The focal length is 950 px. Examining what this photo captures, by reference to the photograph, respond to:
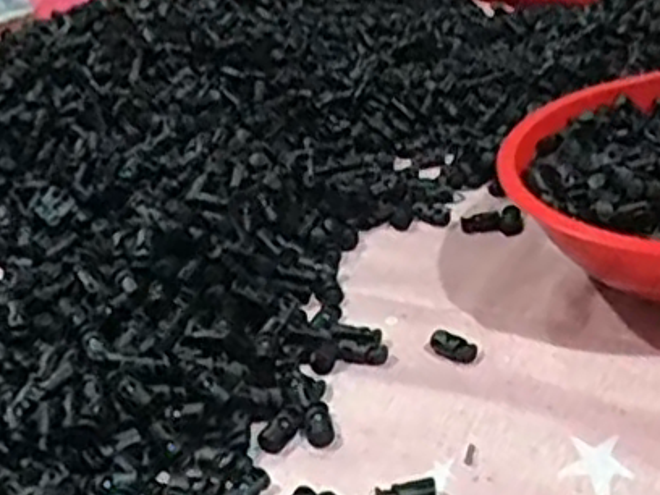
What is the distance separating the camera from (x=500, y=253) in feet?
1.952

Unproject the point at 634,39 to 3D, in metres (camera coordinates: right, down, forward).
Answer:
(0.244, -0.167, 0.744)

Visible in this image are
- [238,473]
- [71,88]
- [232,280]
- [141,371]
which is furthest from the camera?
[71,88]

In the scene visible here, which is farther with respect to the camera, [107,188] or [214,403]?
[107,188]

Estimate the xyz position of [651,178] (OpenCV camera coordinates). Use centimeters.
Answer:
(16.6, -3.6, 48.2)

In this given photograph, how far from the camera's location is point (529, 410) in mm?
460

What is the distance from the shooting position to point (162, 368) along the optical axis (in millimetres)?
510

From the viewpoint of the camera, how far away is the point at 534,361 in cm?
49.0

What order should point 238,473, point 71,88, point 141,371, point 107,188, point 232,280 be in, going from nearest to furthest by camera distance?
point 238,473, point 141,371, point 232,280, point 107,188, point 71,88

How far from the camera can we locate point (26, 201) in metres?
0.717

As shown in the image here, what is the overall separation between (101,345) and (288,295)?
0.111 meters

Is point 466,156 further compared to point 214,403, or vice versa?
point 466,156

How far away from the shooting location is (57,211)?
69.5 centimetres

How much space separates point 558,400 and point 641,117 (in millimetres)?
231

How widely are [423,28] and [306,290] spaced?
1.466 feet

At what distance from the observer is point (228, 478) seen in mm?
460

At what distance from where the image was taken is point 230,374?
508mm

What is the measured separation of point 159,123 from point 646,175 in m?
0.354

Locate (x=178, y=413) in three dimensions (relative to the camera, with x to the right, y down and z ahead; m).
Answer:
(-0.076, 0.084, 0.491)

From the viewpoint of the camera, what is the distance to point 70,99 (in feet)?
2.509

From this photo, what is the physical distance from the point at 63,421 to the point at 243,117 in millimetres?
317

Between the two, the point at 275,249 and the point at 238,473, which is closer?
the point at 238,473

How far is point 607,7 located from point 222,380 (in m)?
0.481
